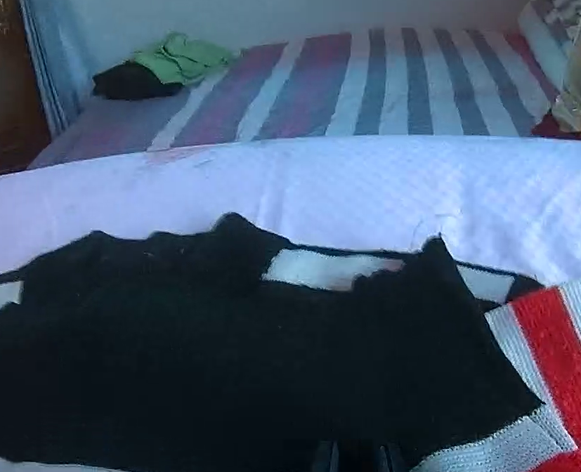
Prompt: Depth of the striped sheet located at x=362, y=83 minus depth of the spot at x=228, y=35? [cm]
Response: -47.6

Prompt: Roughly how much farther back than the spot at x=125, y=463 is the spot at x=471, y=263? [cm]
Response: 8.5

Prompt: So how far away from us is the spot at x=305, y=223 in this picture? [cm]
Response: 28.4

